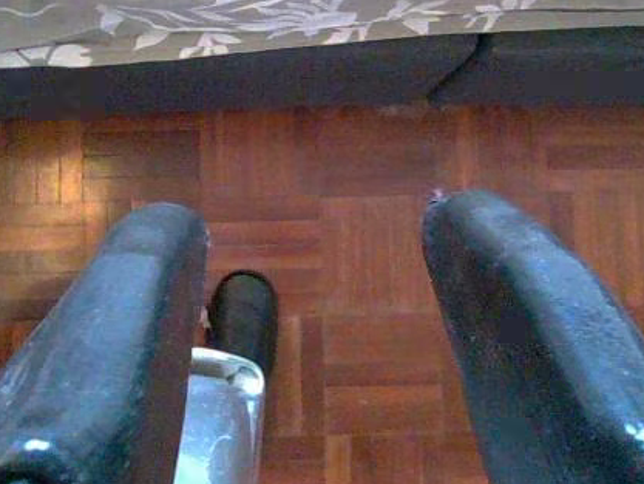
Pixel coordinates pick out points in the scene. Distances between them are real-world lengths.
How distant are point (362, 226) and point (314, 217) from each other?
56 millimetres

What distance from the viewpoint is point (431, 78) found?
1.810 feet

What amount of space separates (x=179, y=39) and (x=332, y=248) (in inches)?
13.89

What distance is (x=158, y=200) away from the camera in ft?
2.269

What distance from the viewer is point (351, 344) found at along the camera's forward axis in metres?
0.710

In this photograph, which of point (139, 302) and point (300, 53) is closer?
point (139, 302)

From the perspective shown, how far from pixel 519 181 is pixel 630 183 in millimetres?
132

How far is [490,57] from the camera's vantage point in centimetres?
47.6

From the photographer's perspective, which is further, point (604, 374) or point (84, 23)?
point (84, 23)

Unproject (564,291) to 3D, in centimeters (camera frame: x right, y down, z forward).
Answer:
(2.6, 0.5, 6.7)

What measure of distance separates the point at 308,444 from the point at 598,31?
51.7 centimetres

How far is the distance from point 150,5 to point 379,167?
399 millimetres

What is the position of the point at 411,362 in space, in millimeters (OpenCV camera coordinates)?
(99, 135, 713)

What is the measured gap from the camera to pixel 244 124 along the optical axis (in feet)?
2.270

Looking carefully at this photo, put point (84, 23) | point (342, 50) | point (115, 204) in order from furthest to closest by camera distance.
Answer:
point (115, 204)
point (342, 50)
point (84, 23)

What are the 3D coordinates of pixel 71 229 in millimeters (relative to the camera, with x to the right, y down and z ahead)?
(-284, -14, 687)

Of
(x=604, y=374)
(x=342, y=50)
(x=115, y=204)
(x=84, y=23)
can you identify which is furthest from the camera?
(x=115, y=204)

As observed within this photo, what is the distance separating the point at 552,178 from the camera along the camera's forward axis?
0.720 meters

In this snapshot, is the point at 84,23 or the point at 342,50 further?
the point at 342,50

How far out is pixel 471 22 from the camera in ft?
1.328

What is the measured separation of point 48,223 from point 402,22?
0.477m

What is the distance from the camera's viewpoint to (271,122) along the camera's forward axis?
694 mm

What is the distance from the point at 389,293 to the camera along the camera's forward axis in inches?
27.98
